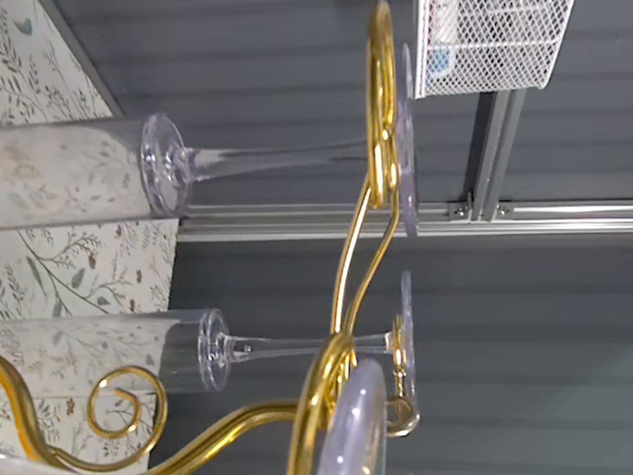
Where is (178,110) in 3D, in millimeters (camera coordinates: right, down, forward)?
(-175, -141, 809)

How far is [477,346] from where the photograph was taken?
0.872m

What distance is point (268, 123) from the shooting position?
821mm

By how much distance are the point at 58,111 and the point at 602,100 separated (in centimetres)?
58.7

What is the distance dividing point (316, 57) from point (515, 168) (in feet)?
1.058

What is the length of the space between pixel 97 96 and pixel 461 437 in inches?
23.58

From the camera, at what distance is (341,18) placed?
2.199 ft

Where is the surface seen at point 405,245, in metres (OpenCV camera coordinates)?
(0.133, 0.019, 0.958)

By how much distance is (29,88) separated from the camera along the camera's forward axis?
1.921 feet

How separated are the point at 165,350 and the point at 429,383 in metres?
0.591

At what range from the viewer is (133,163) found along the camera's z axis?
0.907 feet

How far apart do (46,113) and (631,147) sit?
0.679m

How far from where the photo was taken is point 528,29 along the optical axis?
1.657 feet

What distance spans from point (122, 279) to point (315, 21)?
347 mm

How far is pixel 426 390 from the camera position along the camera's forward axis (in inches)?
33.59

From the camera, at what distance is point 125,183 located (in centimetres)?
28.0

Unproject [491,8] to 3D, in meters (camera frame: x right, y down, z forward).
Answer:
(0.132, -0.157, 0.514)

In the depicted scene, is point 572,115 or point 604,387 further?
point 604,387

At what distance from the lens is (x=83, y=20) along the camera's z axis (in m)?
0.694
